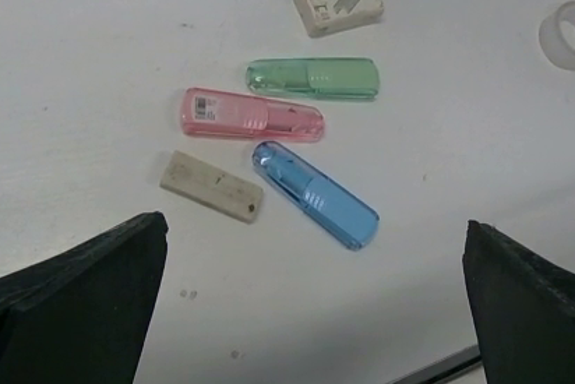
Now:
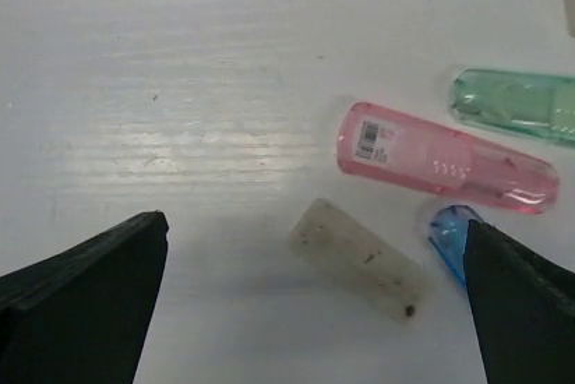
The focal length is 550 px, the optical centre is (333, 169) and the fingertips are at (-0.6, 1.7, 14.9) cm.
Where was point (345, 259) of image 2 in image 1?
[202, 183]
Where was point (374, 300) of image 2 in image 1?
[227, 208]
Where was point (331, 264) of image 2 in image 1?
[193, 189]
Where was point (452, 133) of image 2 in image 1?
[252, 98]
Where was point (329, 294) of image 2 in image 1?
[196, 213]
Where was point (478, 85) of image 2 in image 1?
[262, 69]
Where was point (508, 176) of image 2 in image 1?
[293, 119]
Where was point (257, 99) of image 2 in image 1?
[120, 100]
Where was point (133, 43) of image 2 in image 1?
[22, 75]
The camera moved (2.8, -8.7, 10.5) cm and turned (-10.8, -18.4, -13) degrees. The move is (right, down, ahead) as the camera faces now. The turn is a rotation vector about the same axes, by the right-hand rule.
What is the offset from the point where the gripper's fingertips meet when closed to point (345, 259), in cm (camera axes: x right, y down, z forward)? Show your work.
Match in image 1: (202, 183)
Lens distortion: small
Without the rotation = (202, 183) rotated by (10.8, 18.4, 13) degrees = (392, 70)
Shift in y = 70 - 259 = -189 px
Pixels from centre = 70 - 169 = -99 px
Depth = (focal length · move down - pixels from centre · move ahead) / shift = (550 · (-8.7) - (-99) · 10.5) / (-189) = (-4785 - (-1039.5)) / (-189) = -3745.5 / (-189) = 19.8 cm
Right of the camera = (x - centre x) · depth / focal length = (345 - 333) · 19.8 / 550 = 0.4 cm
Down from the camera = (y - centre y) · depth / focal length = (259 - 169) · 19.8 / 550 = 3.2 cm
Offset = (right, down, depth) - fingertips = (0.4, 3.2, 19.8) - (-0.6, 1.7, 14.9) = (1.0, 1.5, 4.9) cm
Between the fingers? no
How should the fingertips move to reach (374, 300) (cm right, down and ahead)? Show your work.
Match in image 1: (227, 208)
Lens distortion: small
Without the rotation = (227, 208) rotated by (10.8, 18.4, 13) degrees = (410, 99)
Shift in y = 99 - 300 = -201 px
Pixels from centre = 99 - 169 = -70 px
Depth = (focal length · move down - pixels from centre · move ahead) / shift = (550 · (-8.7) - (-70) · 10.5) / (-201) = (-4785 - (-735)) / (-201) = -4050 / (-201) = 20.1 cm
Right of the camera = (x - centre x) · depth / focal length = (374 - 333) · 20.1 / 550 = 1.5 cm
Down from the camera = (y - centre y) · depth / focal length = (300 - 169) · 20.1 / 550 = 4.8 cm
Offset = (right, down, depth) - fingertips = (1.5, 4.8, 20.1) - (-0.6, 1.7, 14.9) = (2.1, 3.1, 5.2) cm
Between the fingers? no
